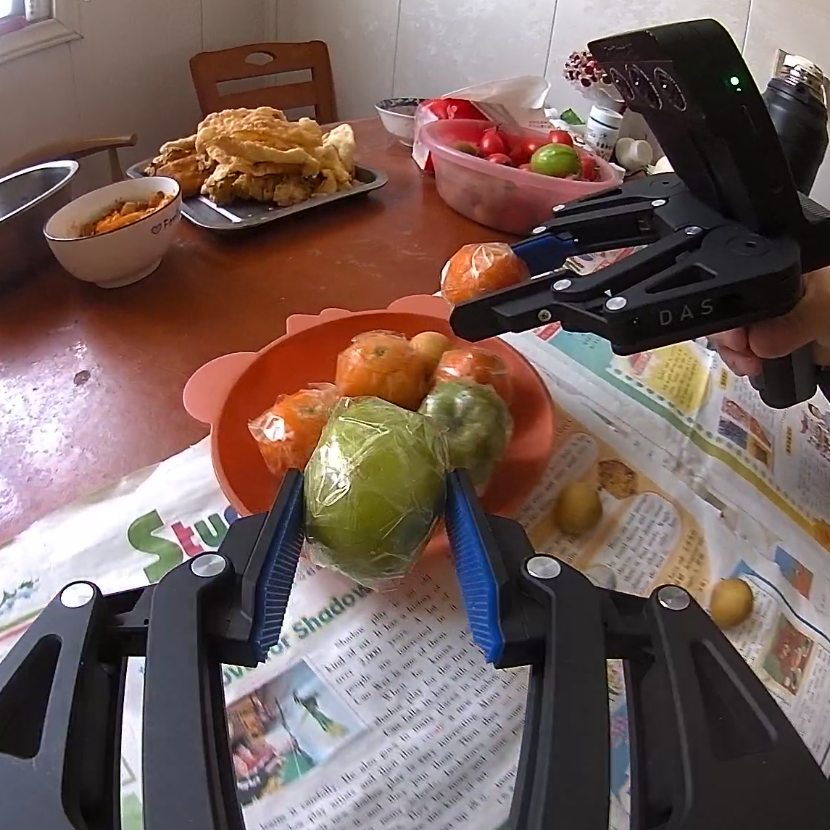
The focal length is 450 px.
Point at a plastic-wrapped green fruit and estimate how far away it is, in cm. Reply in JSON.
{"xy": [375, 474], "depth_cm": 10.0}
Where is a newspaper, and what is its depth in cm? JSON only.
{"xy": [375, 732], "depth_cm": 11.7}
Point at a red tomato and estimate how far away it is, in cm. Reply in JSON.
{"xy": [492, 143], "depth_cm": 42.6}
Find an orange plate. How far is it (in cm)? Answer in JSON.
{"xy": [227, 392], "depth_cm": 19.2}
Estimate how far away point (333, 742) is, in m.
0.113
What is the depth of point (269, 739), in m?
0.112
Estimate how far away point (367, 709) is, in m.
0.123
